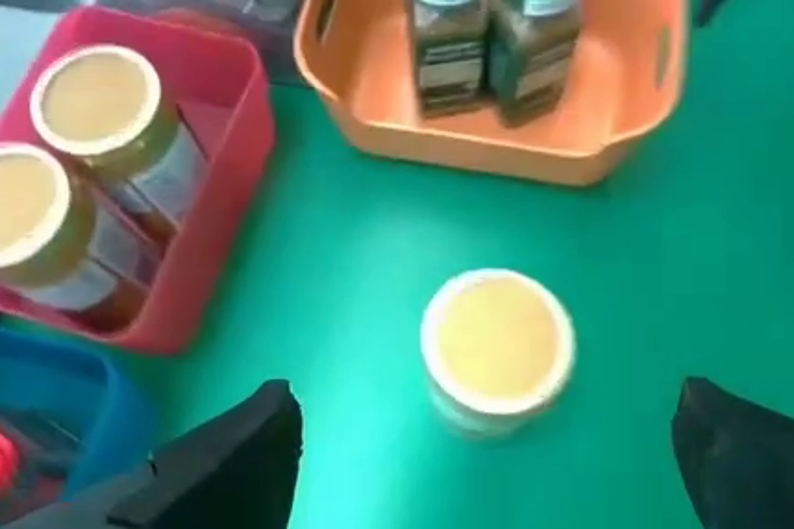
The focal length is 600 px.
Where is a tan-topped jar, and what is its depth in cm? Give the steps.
Position in the image: (106, 117)
Opposite edges: (93, 172), (164, 91)
Size in the image = √((164 − 93)² + (172 − 91)²) = 108 px
Actual size ≈ 4.9 cm
Distance from the camera = focal length × actual size / size in the image = 600 × 4.9 / 108 = 27.2 cm
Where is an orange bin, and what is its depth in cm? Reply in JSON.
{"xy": [617, 49], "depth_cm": 40.3}
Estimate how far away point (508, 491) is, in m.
0.328
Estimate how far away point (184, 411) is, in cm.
34.5
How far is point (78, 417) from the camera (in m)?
0.340
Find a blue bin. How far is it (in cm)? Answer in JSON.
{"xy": [15, 372], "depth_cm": 34.8}
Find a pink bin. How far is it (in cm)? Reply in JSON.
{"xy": [206, 61], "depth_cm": 36.5}
